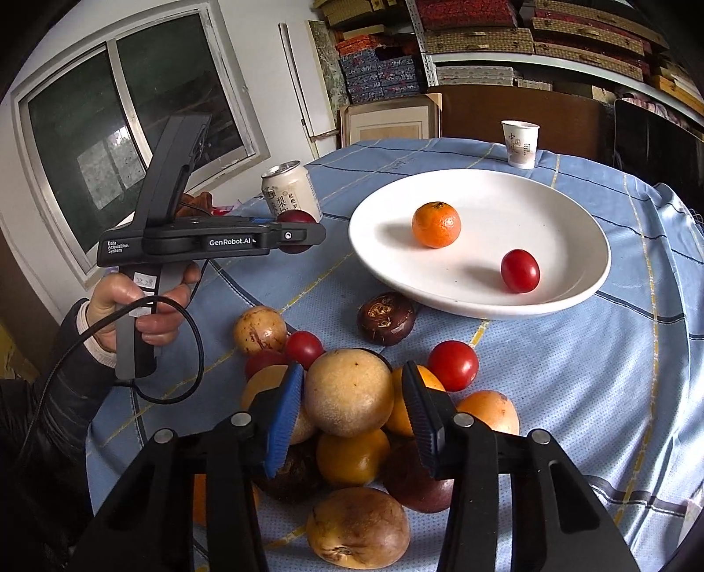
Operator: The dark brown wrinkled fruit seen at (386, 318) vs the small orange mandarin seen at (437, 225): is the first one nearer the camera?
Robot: Yep
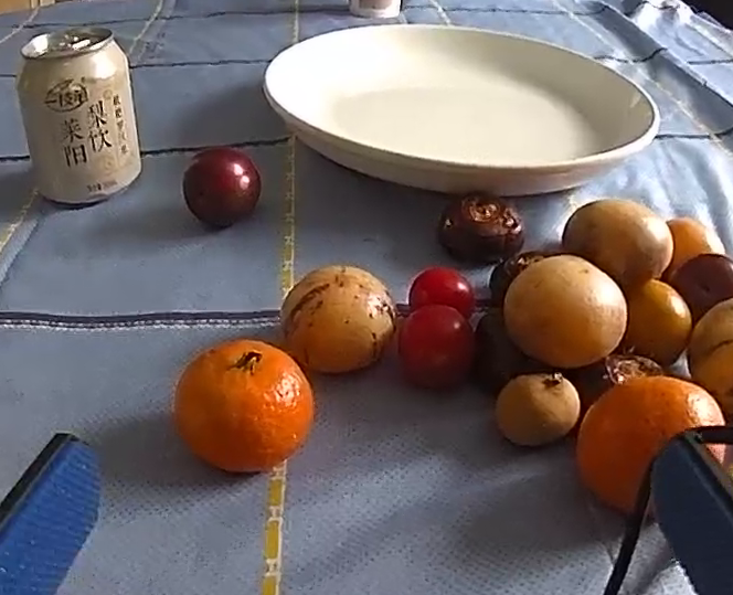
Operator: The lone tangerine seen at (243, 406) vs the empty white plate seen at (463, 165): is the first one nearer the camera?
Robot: Yep
